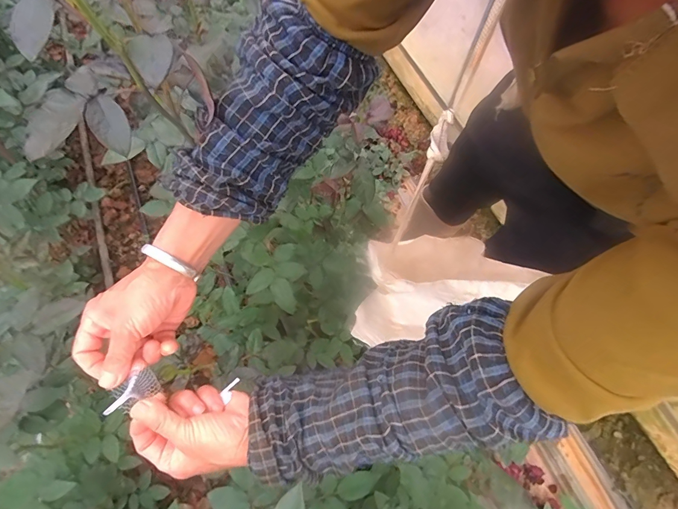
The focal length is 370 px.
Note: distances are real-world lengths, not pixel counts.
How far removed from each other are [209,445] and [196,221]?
0.615 feet

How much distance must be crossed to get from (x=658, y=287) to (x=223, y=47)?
2.414 ft

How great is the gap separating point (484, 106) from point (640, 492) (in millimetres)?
1033

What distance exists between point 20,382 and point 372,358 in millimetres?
314

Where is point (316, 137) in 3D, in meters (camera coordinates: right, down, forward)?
(-0.019, -0.102, 0.320)

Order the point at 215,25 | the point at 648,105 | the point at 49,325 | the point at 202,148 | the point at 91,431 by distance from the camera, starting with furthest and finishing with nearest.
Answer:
the point at 215,25, the point at 91,431, the point at 49,325, the point at 202,148, the point at 648,105

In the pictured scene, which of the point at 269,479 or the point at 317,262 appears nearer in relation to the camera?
the point at 269,479

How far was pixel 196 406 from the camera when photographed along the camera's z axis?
1.086 feet

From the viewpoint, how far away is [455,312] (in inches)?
11.02

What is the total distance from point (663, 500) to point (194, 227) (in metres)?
1.273

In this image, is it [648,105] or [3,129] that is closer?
[648,105]

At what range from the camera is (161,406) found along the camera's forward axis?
0.312 meters

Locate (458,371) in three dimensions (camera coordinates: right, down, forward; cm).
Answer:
(8.6, 8.4, 26.2)

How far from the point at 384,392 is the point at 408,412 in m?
0.022

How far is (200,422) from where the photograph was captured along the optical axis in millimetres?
310

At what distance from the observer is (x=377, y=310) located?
556 millimetres

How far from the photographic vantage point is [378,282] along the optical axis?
489mm

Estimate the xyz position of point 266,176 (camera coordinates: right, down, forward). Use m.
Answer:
(-0.063, -0.068, 0.317)

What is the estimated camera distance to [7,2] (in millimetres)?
877

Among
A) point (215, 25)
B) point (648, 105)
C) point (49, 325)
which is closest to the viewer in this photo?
point (648, 105)

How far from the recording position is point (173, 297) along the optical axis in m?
0.321

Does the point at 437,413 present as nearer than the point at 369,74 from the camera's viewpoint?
Yes

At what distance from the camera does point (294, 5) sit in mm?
268
